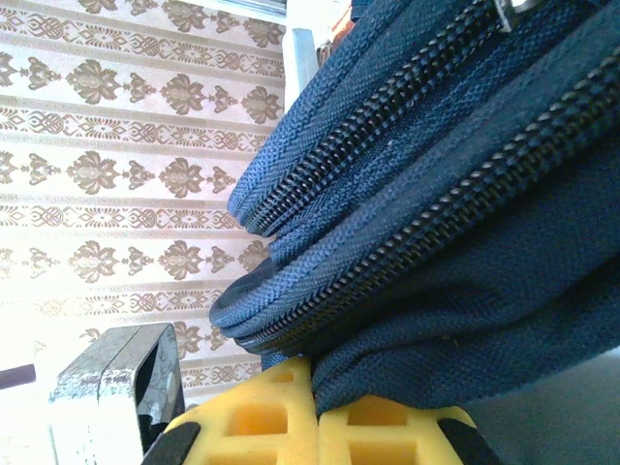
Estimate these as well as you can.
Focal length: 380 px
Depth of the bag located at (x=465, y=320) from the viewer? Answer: 6.2 cm.
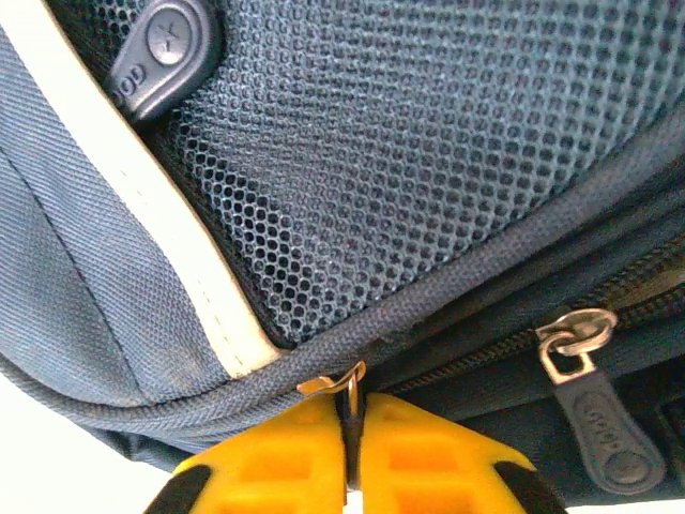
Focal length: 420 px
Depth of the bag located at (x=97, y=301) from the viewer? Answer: 9.9 cm.
